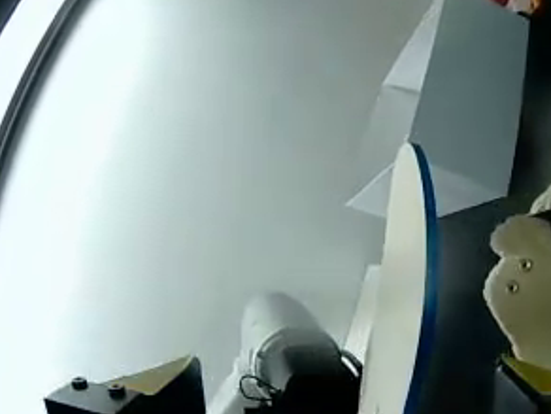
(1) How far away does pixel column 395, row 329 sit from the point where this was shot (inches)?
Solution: about 7.4 in
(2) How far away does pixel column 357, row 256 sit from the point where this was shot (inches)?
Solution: about 65.5 in
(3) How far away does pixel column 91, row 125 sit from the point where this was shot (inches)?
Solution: about 69.7 in
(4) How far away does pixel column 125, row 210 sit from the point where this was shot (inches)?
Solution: about 67.4 in
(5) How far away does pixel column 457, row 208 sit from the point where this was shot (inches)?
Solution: about 21.4 in
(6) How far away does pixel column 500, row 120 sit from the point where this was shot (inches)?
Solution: about 16.9 in
